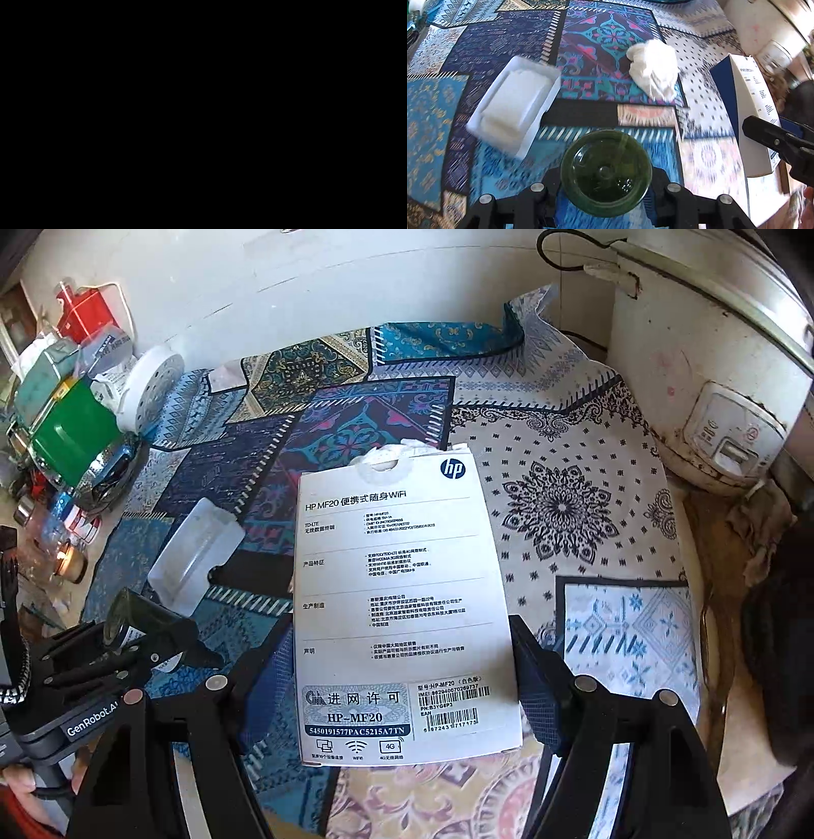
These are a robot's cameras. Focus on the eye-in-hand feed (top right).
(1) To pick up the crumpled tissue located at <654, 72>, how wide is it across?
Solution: About 8.7 centimetres
